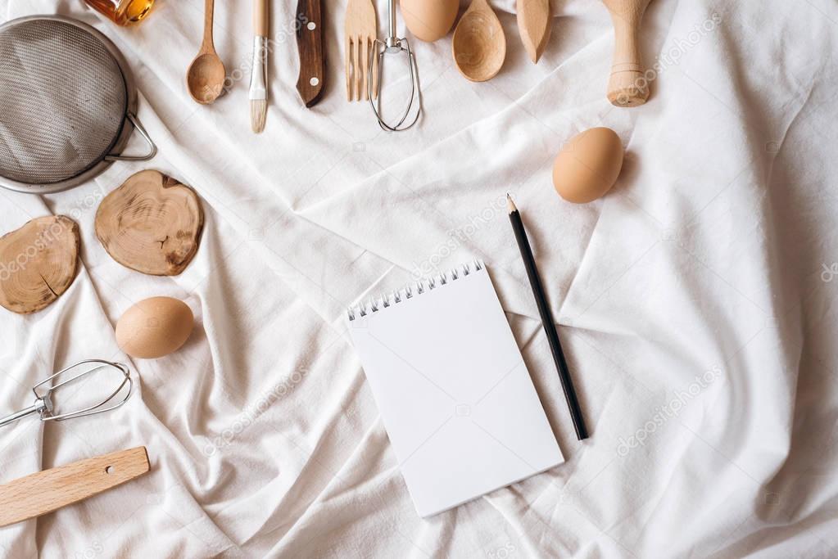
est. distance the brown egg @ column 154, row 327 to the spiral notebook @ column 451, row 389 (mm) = 209
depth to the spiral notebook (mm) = 632
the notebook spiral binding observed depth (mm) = 651
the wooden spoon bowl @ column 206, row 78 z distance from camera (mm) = 694
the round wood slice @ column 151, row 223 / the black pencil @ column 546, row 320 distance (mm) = 294
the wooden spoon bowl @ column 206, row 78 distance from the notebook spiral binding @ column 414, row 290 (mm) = 226
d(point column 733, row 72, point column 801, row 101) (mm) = 49
